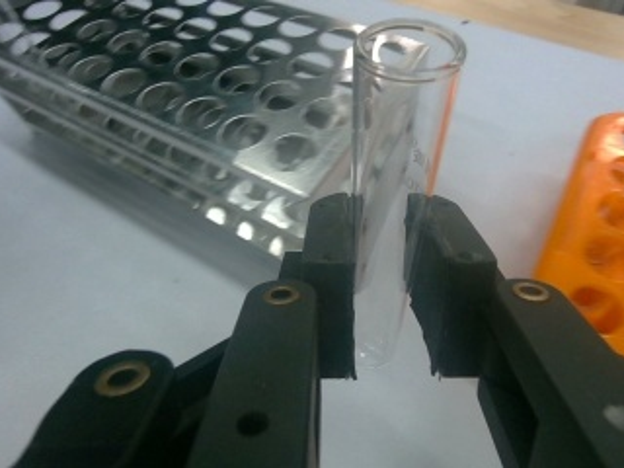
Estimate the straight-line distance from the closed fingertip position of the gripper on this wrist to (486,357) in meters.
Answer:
0.041

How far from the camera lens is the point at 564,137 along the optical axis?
0.791 ft

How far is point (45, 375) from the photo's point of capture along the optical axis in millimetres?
201

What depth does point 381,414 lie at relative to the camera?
169mm

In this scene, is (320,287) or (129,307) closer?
(320,287)

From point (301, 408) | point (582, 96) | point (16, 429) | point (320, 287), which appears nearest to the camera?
point (301, 408)

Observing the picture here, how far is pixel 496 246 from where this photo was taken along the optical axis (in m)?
0.206

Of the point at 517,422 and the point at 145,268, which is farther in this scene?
the point at 145,268

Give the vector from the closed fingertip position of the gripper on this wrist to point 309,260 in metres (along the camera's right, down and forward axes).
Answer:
(-0.020, -0.002, -0.032)

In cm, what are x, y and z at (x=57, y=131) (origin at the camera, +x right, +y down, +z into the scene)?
(-15.7, -6.4, 27.7)

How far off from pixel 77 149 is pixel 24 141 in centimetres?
5.5

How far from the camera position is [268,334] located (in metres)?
0.065

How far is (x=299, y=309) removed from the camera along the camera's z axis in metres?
0.070

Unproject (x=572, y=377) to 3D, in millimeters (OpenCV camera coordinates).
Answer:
(33, 18, 51)

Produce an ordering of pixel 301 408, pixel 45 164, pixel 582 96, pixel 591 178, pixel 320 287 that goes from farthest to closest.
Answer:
pixel 45 164
pixel 582 96
pixel 591 178
pixel 320 287
pixel 301 408

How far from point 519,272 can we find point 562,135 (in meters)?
0.104

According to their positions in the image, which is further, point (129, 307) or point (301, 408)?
point (129, 307)

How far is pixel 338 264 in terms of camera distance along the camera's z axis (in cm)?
7.6

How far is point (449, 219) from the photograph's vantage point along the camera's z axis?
0.088m

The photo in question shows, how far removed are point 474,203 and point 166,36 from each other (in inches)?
7.00

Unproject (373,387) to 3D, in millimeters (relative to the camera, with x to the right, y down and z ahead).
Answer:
(26, 64, 176)

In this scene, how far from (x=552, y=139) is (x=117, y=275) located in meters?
0.256

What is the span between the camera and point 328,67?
18.3 cm

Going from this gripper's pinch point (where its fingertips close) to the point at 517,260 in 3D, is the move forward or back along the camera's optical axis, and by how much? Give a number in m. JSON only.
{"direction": "forward", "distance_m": 0.088}

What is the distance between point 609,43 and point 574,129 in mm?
138

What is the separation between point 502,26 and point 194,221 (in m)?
0.302

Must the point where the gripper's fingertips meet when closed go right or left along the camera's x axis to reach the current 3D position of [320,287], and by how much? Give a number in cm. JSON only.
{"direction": "left", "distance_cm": 1.7}
